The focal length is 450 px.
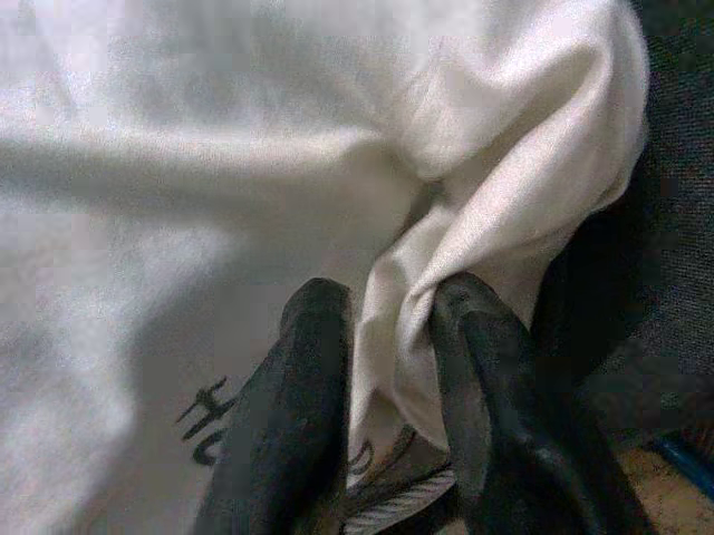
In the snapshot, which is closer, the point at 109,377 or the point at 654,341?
the point at 109,377

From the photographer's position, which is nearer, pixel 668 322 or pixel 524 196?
pixel 524 196

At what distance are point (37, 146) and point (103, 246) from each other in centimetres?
2.2

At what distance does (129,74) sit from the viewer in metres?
0.09

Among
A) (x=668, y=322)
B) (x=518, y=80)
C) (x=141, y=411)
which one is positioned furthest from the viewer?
(x=668, y=322)

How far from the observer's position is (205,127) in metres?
0.10

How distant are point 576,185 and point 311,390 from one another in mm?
70

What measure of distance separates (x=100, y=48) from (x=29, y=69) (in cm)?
1.4

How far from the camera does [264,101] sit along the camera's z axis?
9.7 centimetres

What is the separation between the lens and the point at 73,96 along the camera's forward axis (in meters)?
0.09

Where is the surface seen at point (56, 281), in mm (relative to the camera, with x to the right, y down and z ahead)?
(-65, 4, 96)

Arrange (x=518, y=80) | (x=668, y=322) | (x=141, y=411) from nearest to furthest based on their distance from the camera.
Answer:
(x=518, y=80) < (x=141, y=411) < (x=668, y=322)

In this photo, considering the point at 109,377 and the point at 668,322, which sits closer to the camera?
the point at 109,377

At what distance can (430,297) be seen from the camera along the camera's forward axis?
94mm

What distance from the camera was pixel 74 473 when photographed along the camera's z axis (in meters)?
0.10

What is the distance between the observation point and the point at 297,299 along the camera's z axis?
0.09 metres

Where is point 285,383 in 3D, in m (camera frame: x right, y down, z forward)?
(-0.010, 0.017, 0.063)

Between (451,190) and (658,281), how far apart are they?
8.2 centimetres

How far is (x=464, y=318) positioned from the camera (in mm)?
78

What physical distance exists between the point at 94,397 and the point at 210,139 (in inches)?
2.52

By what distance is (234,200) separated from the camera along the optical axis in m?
0.10

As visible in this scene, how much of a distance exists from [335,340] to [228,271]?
43 mm

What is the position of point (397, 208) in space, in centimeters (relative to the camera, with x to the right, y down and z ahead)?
(1.0, -1.4, 11.9)
